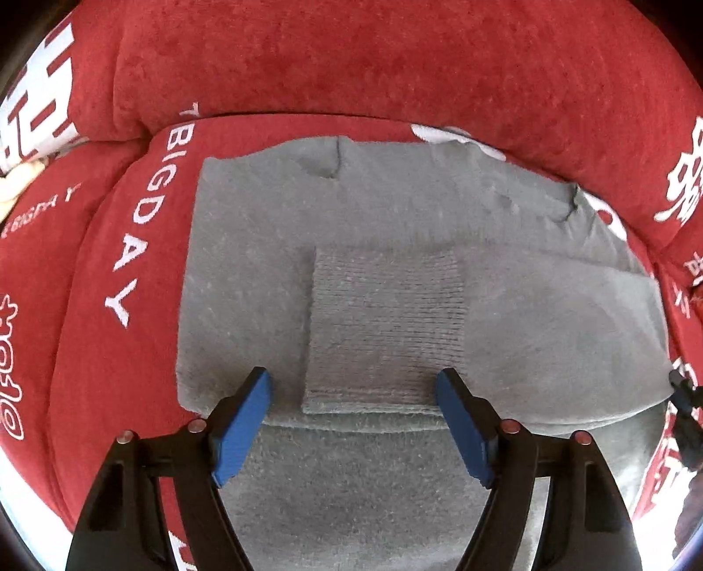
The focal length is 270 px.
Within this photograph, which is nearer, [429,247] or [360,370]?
[360,370]

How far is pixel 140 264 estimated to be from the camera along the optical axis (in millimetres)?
148

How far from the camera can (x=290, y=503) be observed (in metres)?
0.103

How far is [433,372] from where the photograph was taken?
126 millimetres

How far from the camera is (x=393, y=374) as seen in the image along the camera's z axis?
125 mm

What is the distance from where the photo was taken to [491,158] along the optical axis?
19.5 centimetres

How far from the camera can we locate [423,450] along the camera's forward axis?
11.8 centimetres

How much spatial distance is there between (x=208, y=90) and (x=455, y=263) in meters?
0.243

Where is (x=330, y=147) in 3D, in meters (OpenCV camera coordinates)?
(-0.016, -0.108, 0.173)

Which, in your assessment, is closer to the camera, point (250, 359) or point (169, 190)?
point (250, 359)

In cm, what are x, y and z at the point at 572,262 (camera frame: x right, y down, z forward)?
(18.3, -3.0, 17.0)

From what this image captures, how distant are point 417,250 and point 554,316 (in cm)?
11.3

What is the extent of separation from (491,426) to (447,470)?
0.064m

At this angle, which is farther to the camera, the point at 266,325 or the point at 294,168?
the point at 294,168

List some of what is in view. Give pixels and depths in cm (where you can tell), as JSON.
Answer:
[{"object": "grey knitted garment", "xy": [273, 246], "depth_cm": 14.4}, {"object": "red sofa seat", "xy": [101, 352]}, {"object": "red back cushion", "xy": [396, 66], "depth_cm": 13.5}]

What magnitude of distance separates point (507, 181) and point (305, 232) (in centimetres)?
17.5

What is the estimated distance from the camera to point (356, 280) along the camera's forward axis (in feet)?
0.478

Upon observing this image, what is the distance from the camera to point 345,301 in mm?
141
